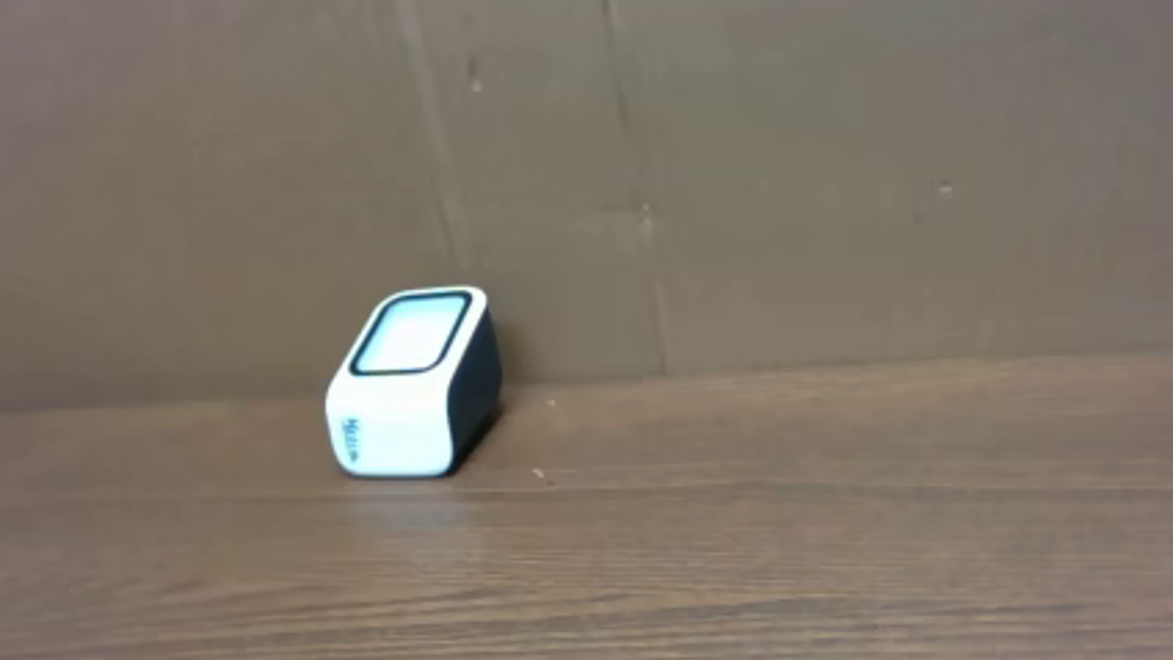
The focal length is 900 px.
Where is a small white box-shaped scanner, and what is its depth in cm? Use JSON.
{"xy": [412, 401], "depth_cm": 56.1}
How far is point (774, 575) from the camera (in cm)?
42.2
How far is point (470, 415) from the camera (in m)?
0.596
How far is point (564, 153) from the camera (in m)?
0.617
